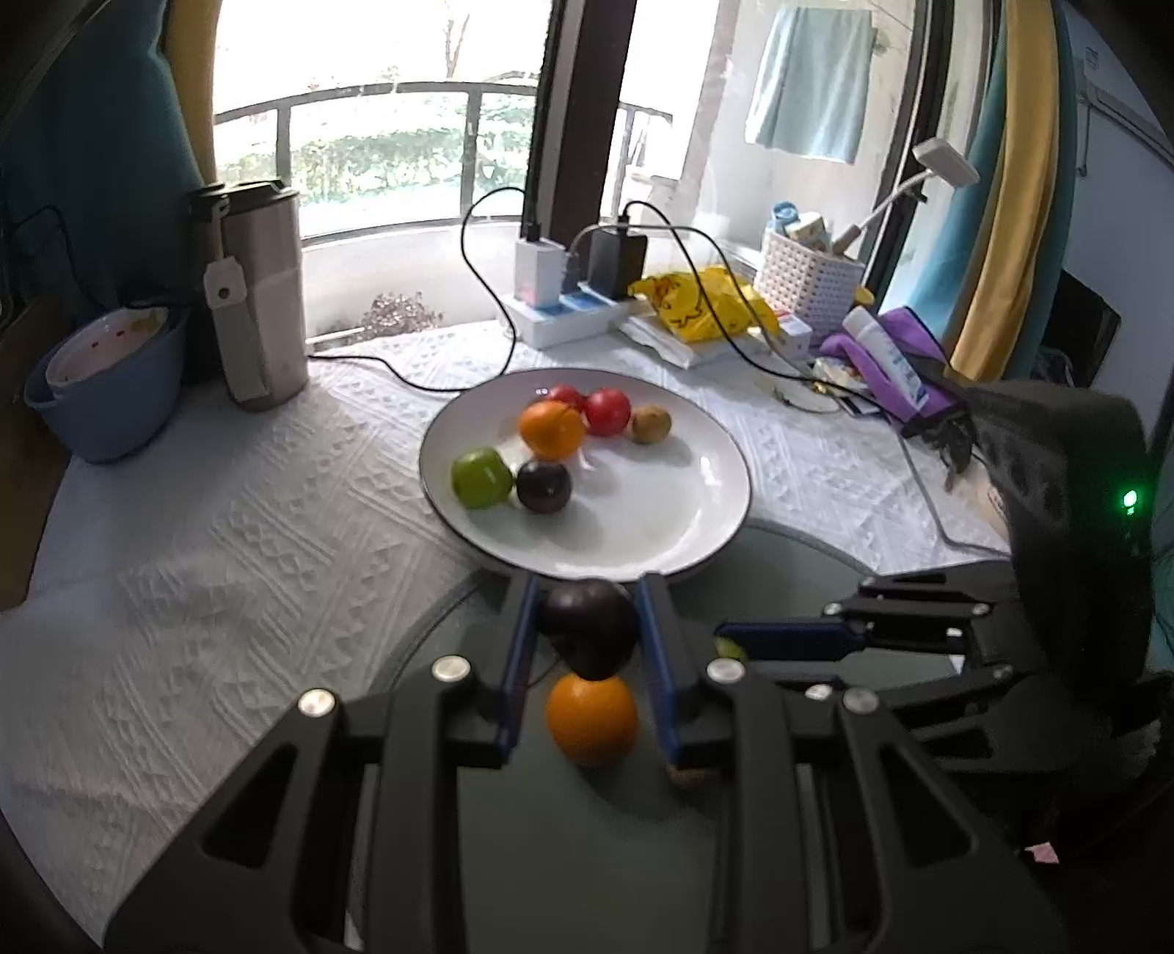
To be at the steel tumbler, must the dark purple plum go farther from the camera or closer to it? Answer: Farther.
With respect to the camera, is the white plate seen at x=704, y=514 moved farther or closer when it's brought to the white basket seen at x=807, y=277? Answer: Farther.
The white basket seen at x=807, y=277 is fixed in place; which horizontal direction should the dark purple plum be shifted to reach it? Answer: Right.
To get to the white basket seen at x=807, y=277, which way along the depth axis does the orange seen at x=593, y=718 move, closer to the camera or farther from it? Answer: Farther.
Does the green fruit seen at x=481, y=478 span less than 2 inches in width? (Y/N) Answer: Y.
I'm trying to figure out the layout here. Is the steel tumbler on the left or the right of the orange seen at x=593, y=718 in the photo? Answer: Left.
